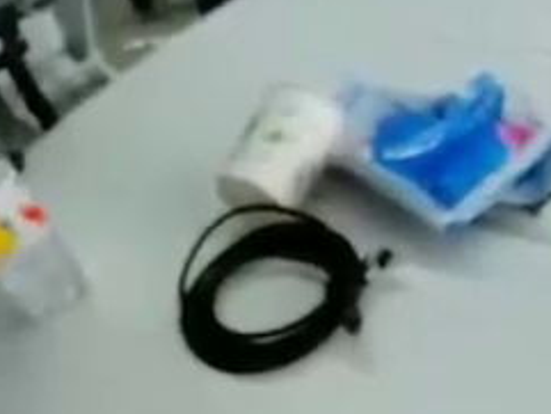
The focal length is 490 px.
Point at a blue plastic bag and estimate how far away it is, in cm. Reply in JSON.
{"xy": [456, 147], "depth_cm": 27.7}
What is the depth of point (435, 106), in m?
0.337
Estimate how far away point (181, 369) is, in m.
0.268
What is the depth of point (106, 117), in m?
0.584
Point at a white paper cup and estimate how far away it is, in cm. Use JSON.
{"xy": [282, 147], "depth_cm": 29.6}
